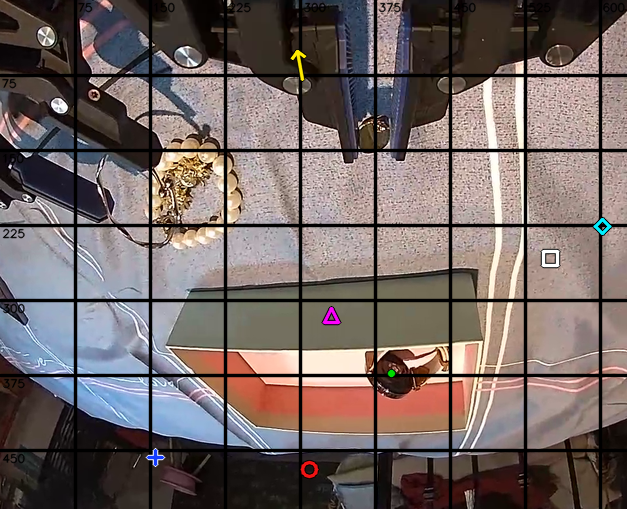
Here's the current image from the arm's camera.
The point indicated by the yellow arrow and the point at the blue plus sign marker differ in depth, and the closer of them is the point indicated by the yellow arrow.
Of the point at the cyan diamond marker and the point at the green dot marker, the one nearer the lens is the point at the cyan diamond marker.
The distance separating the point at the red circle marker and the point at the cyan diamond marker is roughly two hundred fifty-eight centimetres.
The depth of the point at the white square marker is sixteen centimetres.
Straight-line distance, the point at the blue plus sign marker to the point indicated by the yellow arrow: three hundred forty-three centimetres.
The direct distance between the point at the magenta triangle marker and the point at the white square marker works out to thirteen centimetres.
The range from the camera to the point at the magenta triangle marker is twenty centimetres.
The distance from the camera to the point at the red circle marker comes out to two hundred nineteen centimetres.
